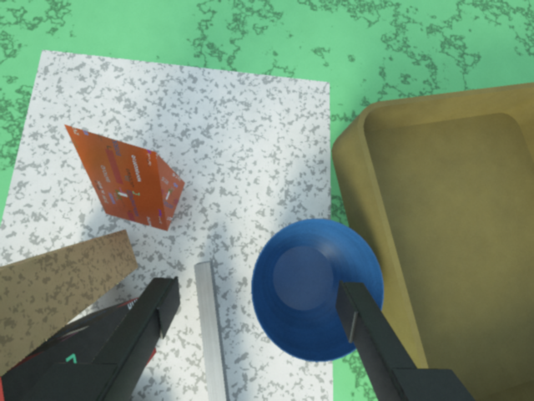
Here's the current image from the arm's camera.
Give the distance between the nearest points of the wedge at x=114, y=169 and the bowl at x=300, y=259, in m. 0.096
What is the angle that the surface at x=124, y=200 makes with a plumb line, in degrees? 31
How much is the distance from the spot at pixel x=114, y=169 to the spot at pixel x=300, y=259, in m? 0.191
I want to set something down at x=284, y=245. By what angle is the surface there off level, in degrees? 49
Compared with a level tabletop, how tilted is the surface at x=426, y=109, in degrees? 90
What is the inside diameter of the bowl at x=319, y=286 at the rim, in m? 0.114
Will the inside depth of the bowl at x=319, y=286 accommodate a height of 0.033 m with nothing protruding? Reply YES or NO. YES.
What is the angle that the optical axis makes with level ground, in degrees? 78
